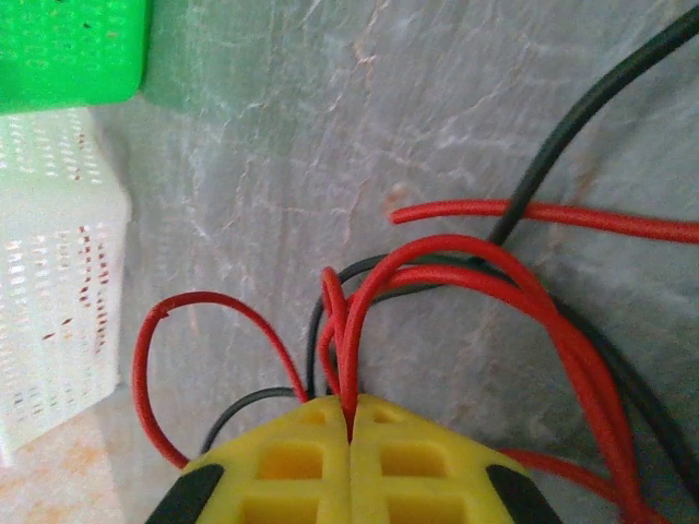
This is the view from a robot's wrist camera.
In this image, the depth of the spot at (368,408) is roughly 83 millimeters.
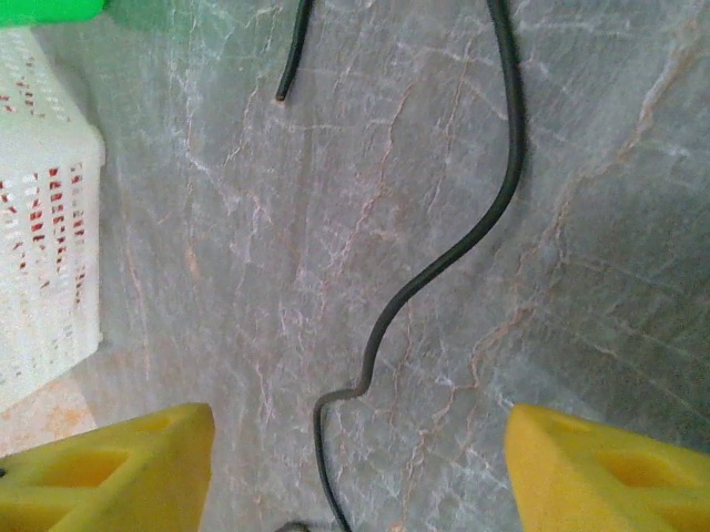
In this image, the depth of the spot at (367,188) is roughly 134 millimeters.
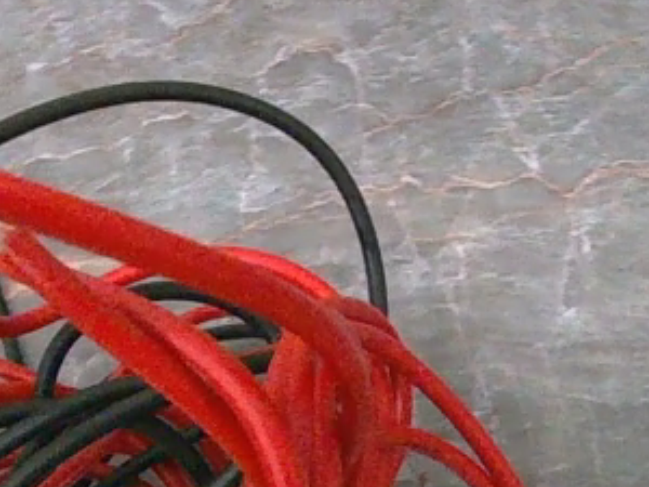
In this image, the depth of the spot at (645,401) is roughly 153 millimeters.
